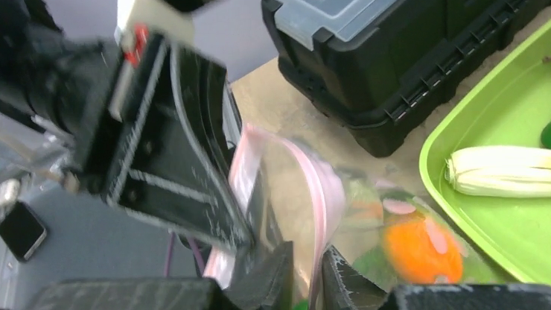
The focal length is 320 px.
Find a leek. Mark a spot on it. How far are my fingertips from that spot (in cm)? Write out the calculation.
Where the fingertips would meet: at (305, 245), depth ~ 14.6 cm
Leek: at (526, 173), depth ~ 35.2 cm
Forward = object depth - fingertip depth = 35.2 - 14.6 = 20.6 cm
Right of the fingertips ~ 23.9 cm
Down from the fingertips ~ -2.8 cm
Straight-line distance = sqrt(forward**2 + right**2 + down**2) = sqrt(20.6**2 + 23.9**2 + (-2.8)**2) = 31.7 cm
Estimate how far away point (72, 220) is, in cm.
62.2
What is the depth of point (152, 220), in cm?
18.1
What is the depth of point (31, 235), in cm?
63.0
